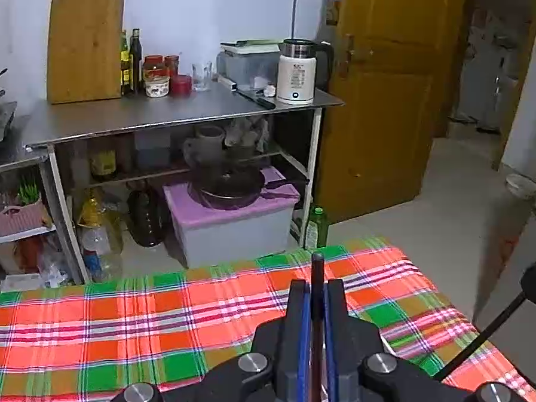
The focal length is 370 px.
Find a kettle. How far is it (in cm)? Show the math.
Pixel: (298, 53)
Edges: (302, 104), (307, 39)
Span in pixels = sqrt((307 - 302)^2 + (104 - 39)^2) = 65 px
True span: about 24.7 cm
Distance from the camera = focal length * true span / span in pixels = 370 * 24.7 / 65 = 140.6 cm
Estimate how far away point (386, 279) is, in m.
0.624
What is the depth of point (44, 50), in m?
1.082
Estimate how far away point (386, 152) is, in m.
1.953
